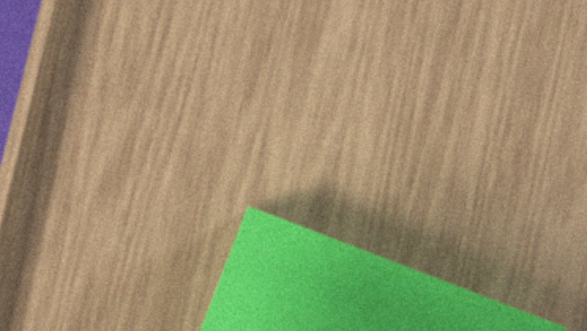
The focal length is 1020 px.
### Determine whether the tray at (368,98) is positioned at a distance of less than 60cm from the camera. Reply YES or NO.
YES

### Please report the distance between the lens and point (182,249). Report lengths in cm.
26.0cm, roughly.

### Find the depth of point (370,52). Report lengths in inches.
I'd say 10.4in.

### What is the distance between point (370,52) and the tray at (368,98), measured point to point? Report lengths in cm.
approx 1.2cm

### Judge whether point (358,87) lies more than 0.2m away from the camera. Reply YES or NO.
YES

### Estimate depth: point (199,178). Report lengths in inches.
10.3in.

